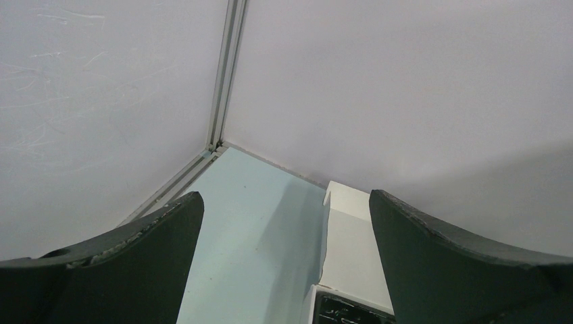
greater camera distance (point (363, 44), point (361, 179)): Point (361, 179)
nearest pick (point (307, 167), point (68, 45)): Point (68, 45)
range to point (270, 79): 65.4 cm
distance camera to point (188, 86): 56.2 cm
depth to point (38, 71): 29.0 cm
distance between point (188, 86) and point (38, 71): 28.4 cm
